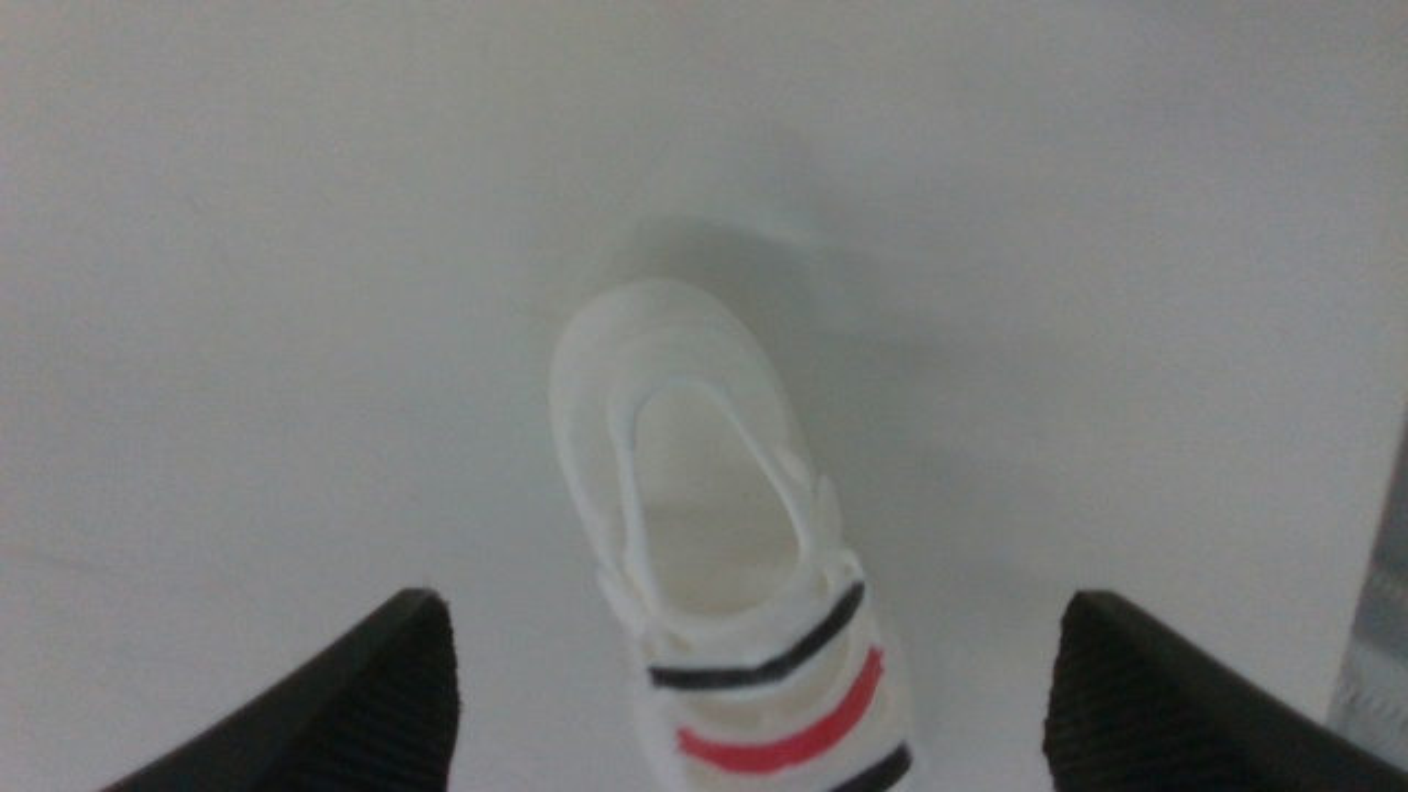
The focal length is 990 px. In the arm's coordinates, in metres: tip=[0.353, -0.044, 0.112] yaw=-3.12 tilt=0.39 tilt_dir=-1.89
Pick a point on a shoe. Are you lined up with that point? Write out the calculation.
Shoe: pixel (771, 689)
Spot straight below the gripper: (679, 567)
Error right in the image ≈ 0.015 m
Error up in the image ≈ -0.019 m
Image right, in the arm's axes = (cos(yaw), sin(yaw)) = (cos(-3.12), sin(-3.12)) = (-1.000, -0.022)
Image up, in the arm's axes = (-sin(yaw), cos(yaw)) = (0.022, -1.000)
Move = error right × image right + error up × image up = 0.015 × (-1.000, -0.022) + (-0.019) × (0.022, -1.000) = (-0.015, 0.019) m
New position = tip + move = (0.353, -0.044) + (-0.015, 0.019) = (0.338, -0.025) m
Distance to move = √((-0.015)² + 0.019²) = 0.024 m
Lined up (within 0.02 m)? 0.024 ≥ 0.02, so no
